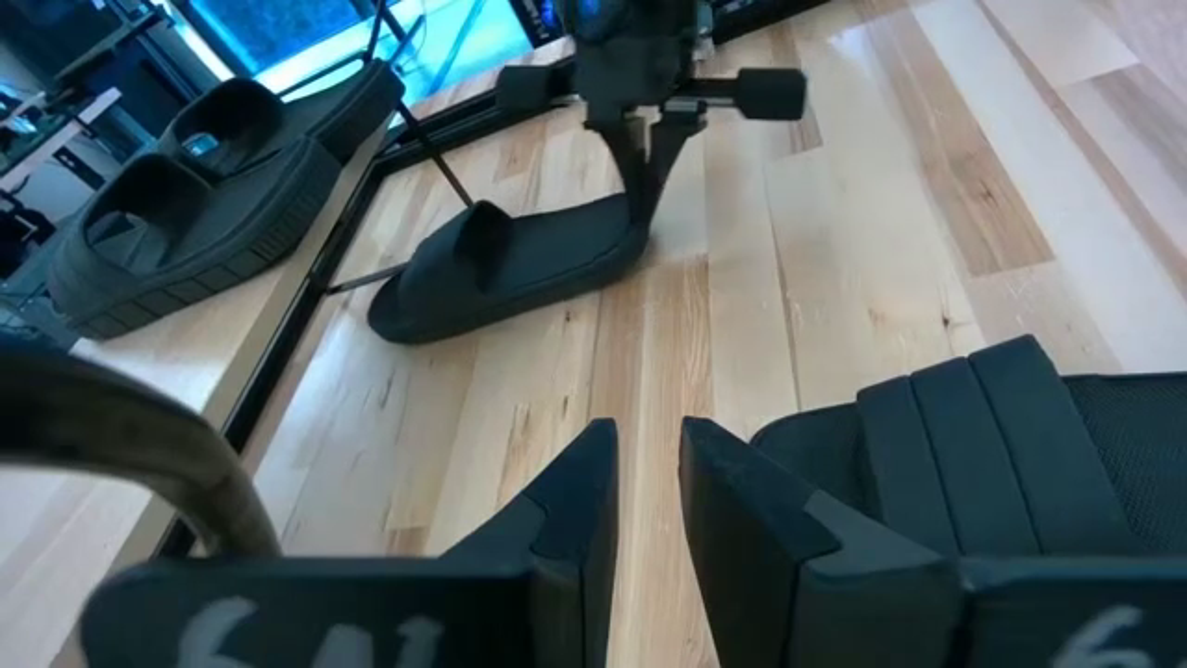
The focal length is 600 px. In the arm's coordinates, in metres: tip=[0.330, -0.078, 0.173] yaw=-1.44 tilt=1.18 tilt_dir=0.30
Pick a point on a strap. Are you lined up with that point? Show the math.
Strap: pixel (1082, 527)
Going straight down, the gripper lands: below the image
Gap right in the image ≈ 0.096 m
Gap up in the image ≈ 0.022 m
Image right, in the arm's axes = (cos(yaw), sin(yaw)) = (cos(-1.44), sin(-1.44)) = (0.130, -0.991)
Image up, in the arm's axes = (-sin(yaw), cos(yaw)) = (0.991, 0.130)
Move = gap right × image right + gap up × image up = 0.096 × (0.130, -0.991) + 0.022 × (0.991, 0.130) = (0.034, -0.092) m
Target = tip + move = (0.330, -0.078) + (0.034, -0.092) = (0.364, -0.170) m
Distance to move = √(0.034² + (-0.092)²) = 0.098 m
Lined up (within 0.02 m)? 0.098 ≥ 0.02, so no
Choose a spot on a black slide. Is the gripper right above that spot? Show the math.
Black slide: pixel (496, 266)
Going straight down, the gripper lands: below the image
Gap right in the image ≈ -0.159 m
Gap up in the image ≈ 0.317 m
Image right, in the arm's axes = (cos(yaw), sin(yaw)) = (cos(-1.44), sin(-1.44)) = (0.130, -0.991)
Image up, in the arm's axes = (-sin(yaw), cos(yaw)) = (0.991, 0.130)
Move = gap right × image right + gap up × image up = -0.159 × (0.130, -0.991) + 0.317 × (0.991, 0.130) = (0.293, 0.199) m
Target = tip + move = (0.330, -0.078) + (0.293, 0.199) = (0.623, 0.121) m
Distance to move = √(0.293² + 0.199²) = 0.354 m
Lined up (within 0.02 m)? 0.354 ≥ 0.02, so no
